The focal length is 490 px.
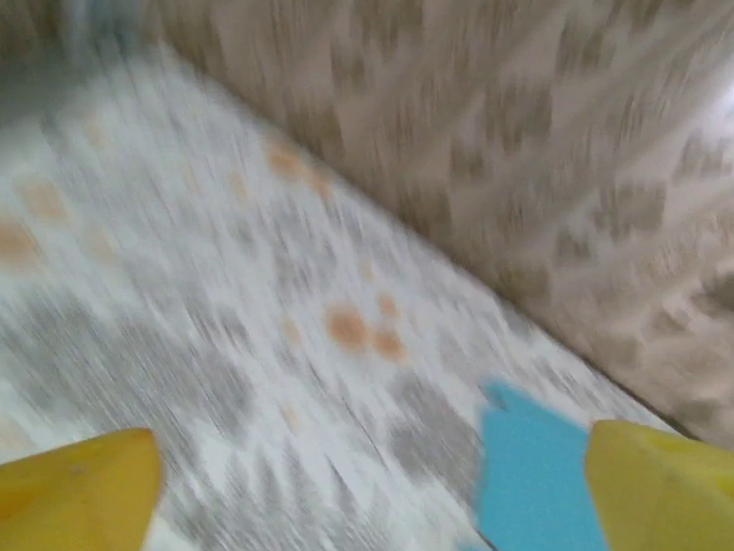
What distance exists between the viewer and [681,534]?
6.6cm

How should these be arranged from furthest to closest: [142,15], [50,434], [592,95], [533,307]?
[533,307] > [142,15] > [592,95] > [50,434]

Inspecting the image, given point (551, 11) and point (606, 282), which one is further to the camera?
point (606, 282)

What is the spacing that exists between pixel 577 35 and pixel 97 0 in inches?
16.28

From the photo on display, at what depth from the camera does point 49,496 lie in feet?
0.22

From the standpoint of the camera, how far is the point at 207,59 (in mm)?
472

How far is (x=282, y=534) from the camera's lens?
0.960ft

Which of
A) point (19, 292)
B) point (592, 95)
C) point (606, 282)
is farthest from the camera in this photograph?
point (606, 282)

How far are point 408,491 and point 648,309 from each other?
1.106ft

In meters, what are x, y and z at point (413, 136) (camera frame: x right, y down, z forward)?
(0.044, -0.133, 0.465)

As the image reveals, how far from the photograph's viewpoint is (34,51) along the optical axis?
0.39 metres

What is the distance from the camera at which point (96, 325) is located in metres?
0.30

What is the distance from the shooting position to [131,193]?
358mm

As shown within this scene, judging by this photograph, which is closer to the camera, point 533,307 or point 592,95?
point 592,95

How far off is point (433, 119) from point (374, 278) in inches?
6.20

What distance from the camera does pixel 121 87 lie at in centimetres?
40.7

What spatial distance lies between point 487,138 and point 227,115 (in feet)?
0.81

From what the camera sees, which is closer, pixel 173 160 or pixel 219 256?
pixel 219 256

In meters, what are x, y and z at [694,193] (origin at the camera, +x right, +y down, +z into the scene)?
(0.288, -0.072, 0.424)

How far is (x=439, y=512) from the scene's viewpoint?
0.36 meters

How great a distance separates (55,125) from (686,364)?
660 millimetres

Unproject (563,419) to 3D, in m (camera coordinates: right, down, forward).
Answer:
(0.200, 0.146, 0.493)

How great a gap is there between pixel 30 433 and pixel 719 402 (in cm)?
67.8
